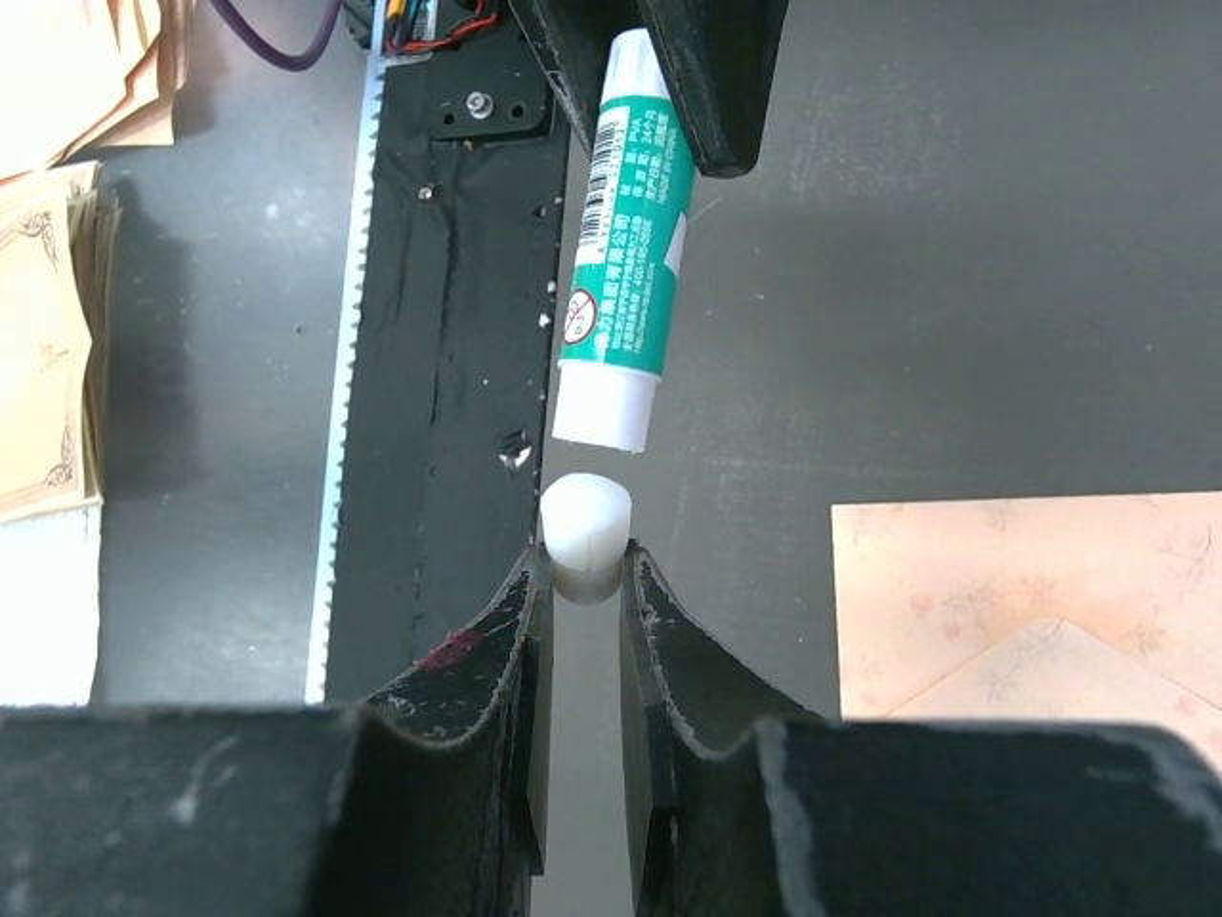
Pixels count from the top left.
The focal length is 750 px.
The width of the small white cap at <604, 402> is 1.7 centimetres.
The distance from the camera to the glue stick at <642, 170> is 12.9 centimetres.
